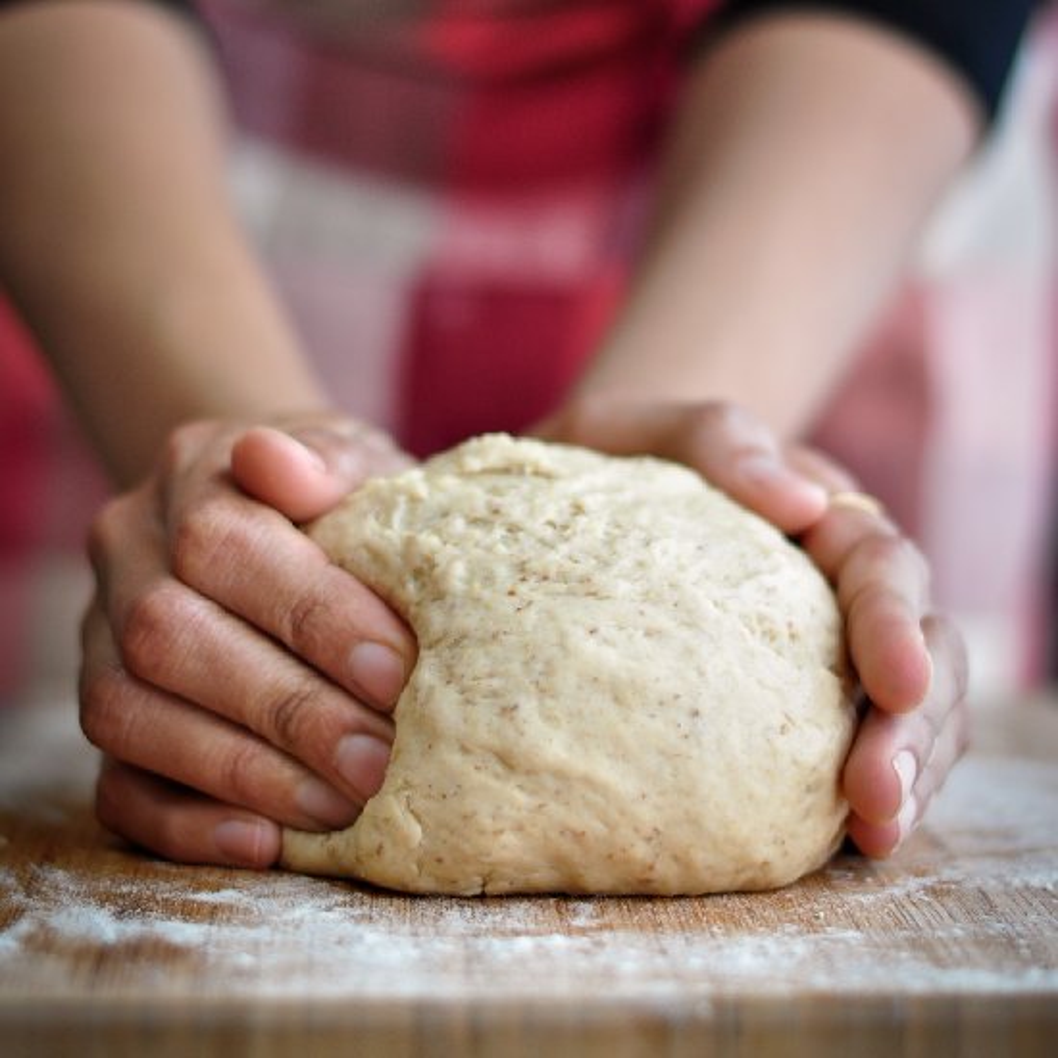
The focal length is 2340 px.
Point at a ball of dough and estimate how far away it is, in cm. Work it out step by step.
Location: (591, 681)
Edge pixels: (314, 535), (837, 781)
Size in pixels = sqrt((837 - 314)^2 + (781 - 535)^2) = 578 px
Real size: about 16.0 cm
Distance = focal length * real size / size in pixels = 2340 * 16.0 / 578 = 64.8 cm
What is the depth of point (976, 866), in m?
0.681
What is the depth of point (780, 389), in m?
0.838
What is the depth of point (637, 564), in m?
0.665
